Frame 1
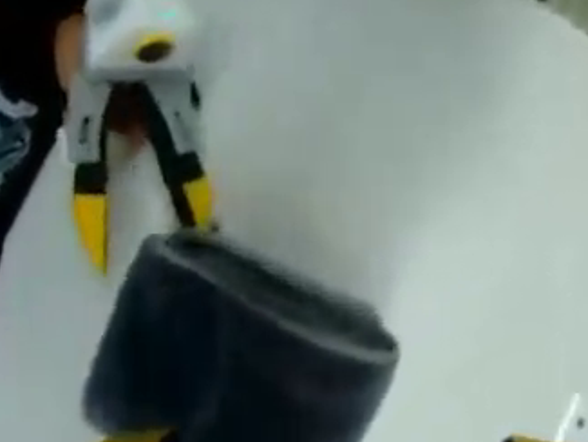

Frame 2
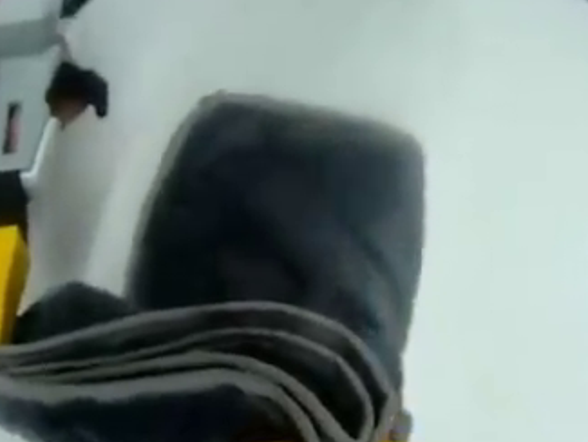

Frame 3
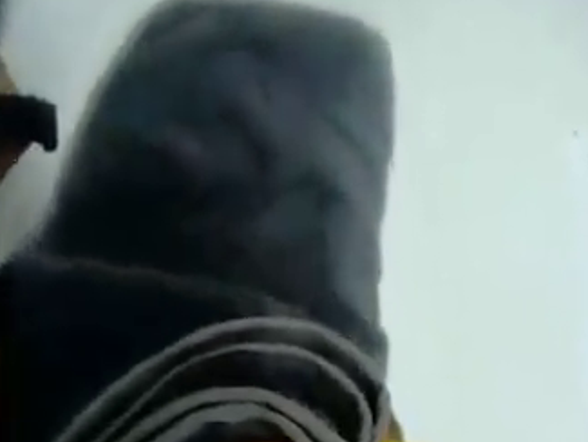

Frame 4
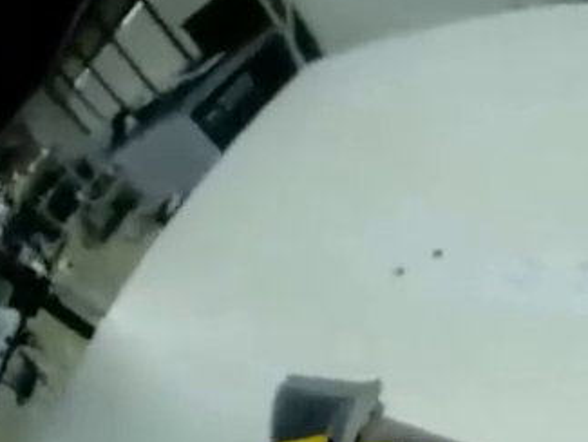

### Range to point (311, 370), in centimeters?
26.3

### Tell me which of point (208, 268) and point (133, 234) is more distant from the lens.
point (133, 234)

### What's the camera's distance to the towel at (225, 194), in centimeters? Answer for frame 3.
19.6

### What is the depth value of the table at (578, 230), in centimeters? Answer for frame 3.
25.7

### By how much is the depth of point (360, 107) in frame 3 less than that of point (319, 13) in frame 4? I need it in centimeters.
206.6

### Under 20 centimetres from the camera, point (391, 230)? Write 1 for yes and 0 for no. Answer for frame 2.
0

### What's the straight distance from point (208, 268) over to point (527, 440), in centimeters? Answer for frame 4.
38.4

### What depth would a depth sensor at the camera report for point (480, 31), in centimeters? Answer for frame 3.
31.9

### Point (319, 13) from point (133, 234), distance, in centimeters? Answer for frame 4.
219.9

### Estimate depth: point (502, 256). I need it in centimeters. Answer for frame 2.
26.4

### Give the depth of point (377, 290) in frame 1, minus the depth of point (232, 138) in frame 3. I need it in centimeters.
8.4

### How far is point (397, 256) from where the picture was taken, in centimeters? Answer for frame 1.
29.5

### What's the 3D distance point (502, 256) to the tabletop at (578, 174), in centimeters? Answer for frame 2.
14.5

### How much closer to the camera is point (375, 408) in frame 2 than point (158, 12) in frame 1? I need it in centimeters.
11.0

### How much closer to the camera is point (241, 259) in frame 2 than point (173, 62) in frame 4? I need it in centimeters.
378.7

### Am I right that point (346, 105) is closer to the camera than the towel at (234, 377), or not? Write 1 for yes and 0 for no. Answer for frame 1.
0

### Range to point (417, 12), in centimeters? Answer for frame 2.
35.5

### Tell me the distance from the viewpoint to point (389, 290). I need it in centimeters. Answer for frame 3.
20.9

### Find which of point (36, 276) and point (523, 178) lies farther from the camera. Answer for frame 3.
point (523, 178)

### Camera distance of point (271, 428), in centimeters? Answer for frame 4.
23.9

